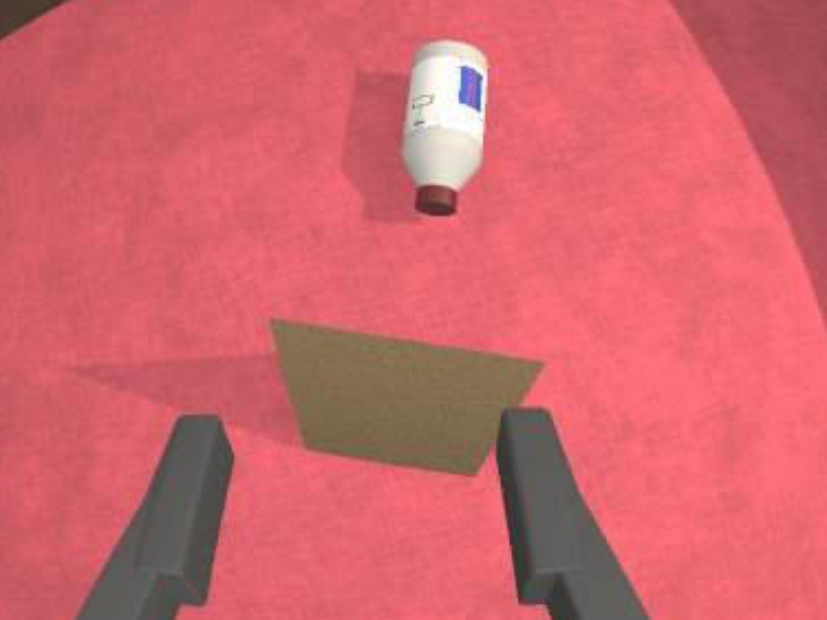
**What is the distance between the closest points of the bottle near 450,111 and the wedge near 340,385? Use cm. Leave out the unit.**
10.9

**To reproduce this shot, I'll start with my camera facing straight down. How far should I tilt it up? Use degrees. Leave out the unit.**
9

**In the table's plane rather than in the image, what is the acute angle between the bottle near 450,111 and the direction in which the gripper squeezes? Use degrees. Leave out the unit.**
81

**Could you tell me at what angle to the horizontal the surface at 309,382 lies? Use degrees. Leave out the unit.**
65

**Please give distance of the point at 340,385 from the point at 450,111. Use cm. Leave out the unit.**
20.8

